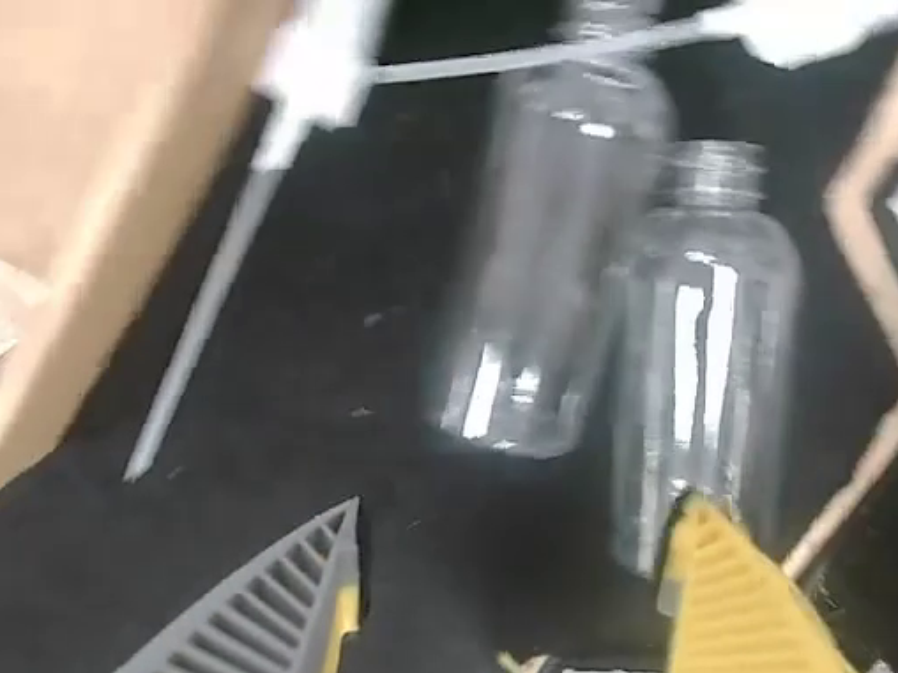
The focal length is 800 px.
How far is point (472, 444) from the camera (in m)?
0.250
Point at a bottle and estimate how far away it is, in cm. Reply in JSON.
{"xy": [707, 278], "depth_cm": 22.8}
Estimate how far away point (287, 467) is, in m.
0.255
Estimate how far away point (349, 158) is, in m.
0.232
